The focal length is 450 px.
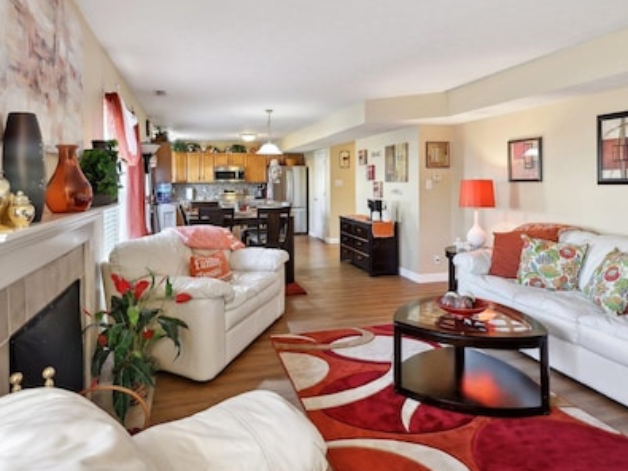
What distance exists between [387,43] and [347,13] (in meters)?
0.70

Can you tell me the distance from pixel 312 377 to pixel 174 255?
1.51m

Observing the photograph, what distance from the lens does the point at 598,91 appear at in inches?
149

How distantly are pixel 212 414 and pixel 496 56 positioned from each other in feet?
11.7

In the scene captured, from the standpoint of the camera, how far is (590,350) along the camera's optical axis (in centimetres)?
297

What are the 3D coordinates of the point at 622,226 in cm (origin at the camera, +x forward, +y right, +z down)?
(381, 257, -9)

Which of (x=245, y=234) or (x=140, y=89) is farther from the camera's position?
(x=245, y=234)

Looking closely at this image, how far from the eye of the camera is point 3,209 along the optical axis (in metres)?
1.28

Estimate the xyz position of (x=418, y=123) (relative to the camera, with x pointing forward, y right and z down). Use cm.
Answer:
(556, 131, -143)

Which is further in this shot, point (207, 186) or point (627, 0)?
point (207, 186)

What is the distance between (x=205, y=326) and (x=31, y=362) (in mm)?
1411

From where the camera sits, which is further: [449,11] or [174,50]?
[174,50]

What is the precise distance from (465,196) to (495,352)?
6.41ft

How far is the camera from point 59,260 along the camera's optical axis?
6.78 feet

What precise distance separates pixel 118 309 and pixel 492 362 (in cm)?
263

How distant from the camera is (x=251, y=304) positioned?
12.2ft

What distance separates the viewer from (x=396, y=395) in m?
2.98

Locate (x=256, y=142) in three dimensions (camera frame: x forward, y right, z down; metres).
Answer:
(10.86, -1.44, -2.34)

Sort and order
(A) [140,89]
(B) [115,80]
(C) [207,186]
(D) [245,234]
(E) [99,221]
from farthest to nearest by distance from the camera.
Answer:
(C) [207,186]
(D) [245,234]
(A) [140,89]
(B) [115,80]
(E) [99,221]

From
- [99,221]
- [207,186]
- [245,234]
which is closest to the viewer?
[99,221]

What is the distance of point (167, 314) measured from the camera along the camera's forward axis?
316 centimetres

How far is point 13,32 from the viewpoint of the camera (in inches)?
57.7

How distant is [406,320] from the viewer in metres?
2.96
